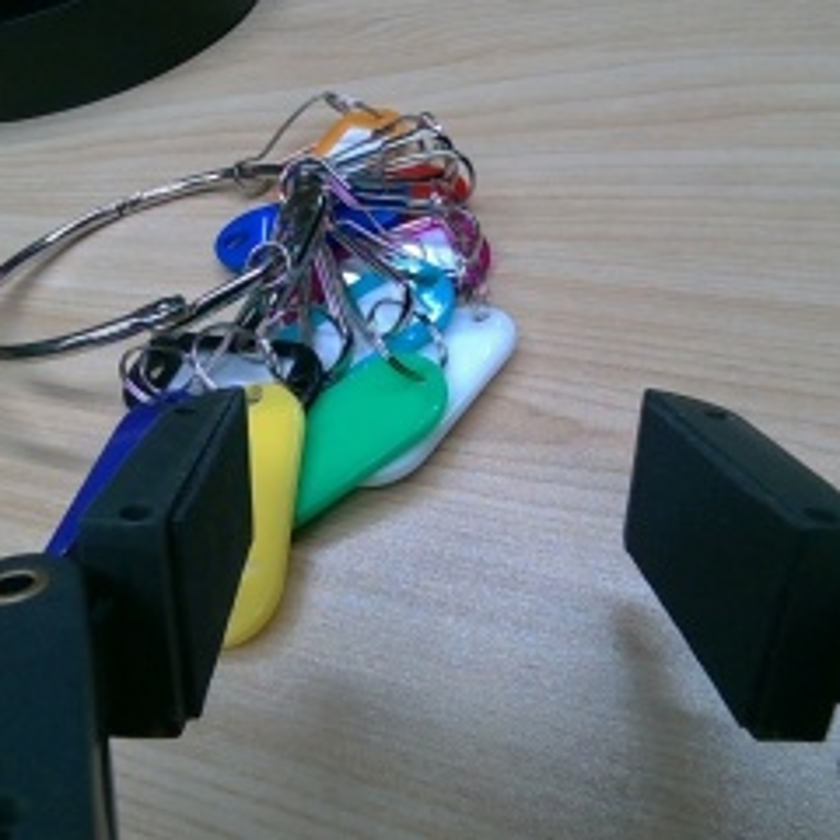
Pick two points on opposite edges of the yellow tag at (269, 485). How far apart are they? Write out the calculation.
Real size ≈ 4.3 cm
Endpoints: (255, 634), (279, 387)
Size in pixels = √((279 - 255)² + (634 - 387)²) = 248 px
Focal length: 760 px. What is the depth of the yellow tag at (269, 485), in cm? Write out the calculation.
Depth = focal length × real size / size in pixels = 760 × 4.3 / 248 = 13.2 cm
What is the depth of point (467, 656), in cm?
11.5
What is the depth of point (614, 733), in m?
0.105
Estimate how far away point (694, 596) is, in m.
0.084
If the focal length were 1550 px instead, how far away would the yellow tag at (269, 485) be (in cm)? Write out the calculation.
Depth = focal length × real size / size in pixels = 1550 × 4.3 / 248 = 26.9 cm
